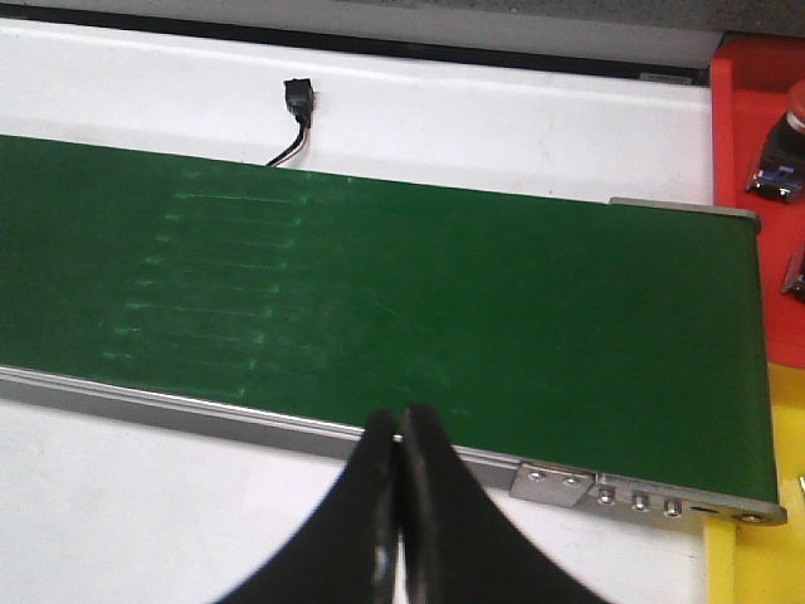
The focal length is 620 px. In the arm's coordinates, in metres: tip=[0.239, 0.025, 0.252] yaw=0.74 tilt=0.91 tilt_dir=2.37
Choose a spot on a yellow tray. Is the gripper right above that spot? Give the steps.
Yellow tray: pixel (756, 563)
Going straight down, the gripper lands at: (447, 577)
Offset right in the picture ≈ 0.154 m
Offset up in the picture ≈ 0.011 m
Picture right, in the arm's axes = (cos(yaw), sin(yaw)) = (cos(0.74), sin(0.74)) = (0.738, 0.674)
Picture up, in the arm's axes = (-sin(yaw), cos(yaw)) = (-0.674, 0.738)
Move = offset right × picture right + offset up × picture up = 0.154 × (0.738, 0.674) + 0.011 × (-0.674, 0.738) = (0.106, 0.112) m
Goal = tip + move = (0.239, 0.025) + (0.106, 0.112) = (0.345, 0.137) m
Distance to move = √(0.106² + 0.112²) = 0.154 m
Lined up (within 0.02 m)? 0.154 ≥ 0.02, so no
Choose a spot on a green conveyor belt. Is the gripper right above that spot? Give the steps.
Green conveyor belt: pixel (571, 332)
Going straight down, the gripper lands at: (447, 577)
Offset right in the picture ≈ 0.068 m
Offset up in the picture ≈ 0.109 m
Picture right, in the arm's axes = (cos(yaw), sin(yaw)) = (cos(0.74), sin(0.74)) = (0.738, 0.674)
Picture up, in the arm's axes = (-sin(yaw), cos(yaw)) = (-0.674, 0.738)
Move = offset right × picture right + offset up × picture up = 0.068 × (0.738, 0.674) + 0.109 × (-0.674, 0.738) = (-0.023, 0.126) m
Goal = tip + move = (0.239, 0.025) + (-0.023, 0.126) = (0.216, 0.151) m
Distance to move = √((-0.023)² + 0.126²) = 0.128 m
Lined up (within 0.02 m)? 0.128 ≥ 0.02, so no
